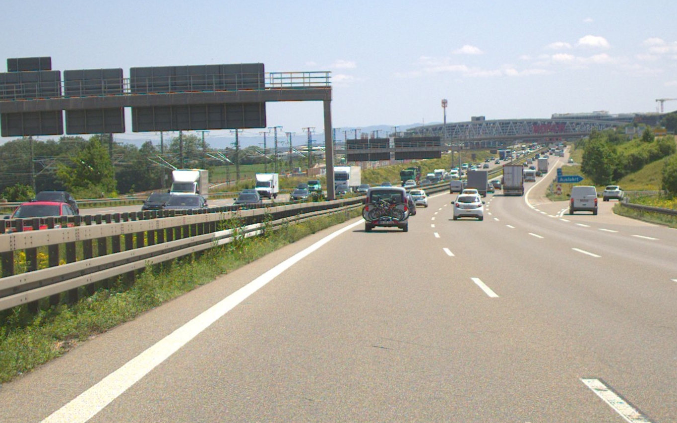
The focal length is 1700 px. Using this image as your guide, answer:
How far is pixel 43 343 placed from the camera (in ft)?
56.1

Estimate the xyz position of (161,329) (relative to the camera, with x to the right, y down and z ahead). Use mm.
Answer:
(-2041, 1345, 19626)

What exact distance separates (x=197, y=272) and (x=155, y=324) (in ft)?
27.2

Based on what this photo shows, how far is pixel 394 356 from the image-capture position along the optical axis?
16651mm

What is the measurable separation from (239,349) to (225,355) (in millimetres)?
639

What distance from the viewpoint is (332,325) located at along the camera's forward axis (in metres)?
20.6

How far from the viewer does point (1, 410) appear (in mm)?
12207

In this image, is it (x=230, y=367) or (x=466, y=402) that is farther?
(x=230, y=367)

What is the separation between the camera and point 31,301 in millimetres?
16871

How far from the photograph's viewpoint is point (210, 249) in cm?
3345

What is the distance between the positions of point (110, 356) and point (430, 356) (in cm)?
311

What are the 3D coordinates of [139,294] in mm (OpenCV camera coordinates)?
(-2851, 1185, 24426)

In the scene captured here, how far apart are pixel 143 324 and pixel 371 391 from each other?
7.12 meters

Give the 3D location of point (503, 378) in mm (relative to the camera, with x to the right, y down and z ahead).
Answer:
(1427, 1436, 14709)

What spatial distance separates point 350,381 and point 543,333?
570cm

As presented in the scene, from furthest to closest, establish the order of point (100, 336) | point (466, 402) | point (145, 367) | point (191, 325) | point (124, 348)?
1. point (191, 325)
2. point (100, 336)
3. point (124, 348)
4. point (145, 367)
5. point (466, 402)

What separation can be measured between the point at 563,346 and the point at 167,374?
508 centimetres

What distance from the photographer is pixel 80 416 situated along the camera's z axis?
12.0 metres

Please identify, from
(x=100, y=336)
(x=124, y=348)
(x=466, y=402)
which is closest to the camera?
(x=466, y=402)

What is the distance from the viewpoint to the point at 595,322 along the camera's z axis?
2126 cm

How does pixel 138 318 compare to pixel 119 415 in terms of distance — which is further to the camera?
pixel 138 318

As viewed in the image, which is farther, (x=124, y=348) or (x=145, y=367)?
(x=124, y=348)

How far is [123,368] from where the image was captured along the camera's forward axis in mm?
15229
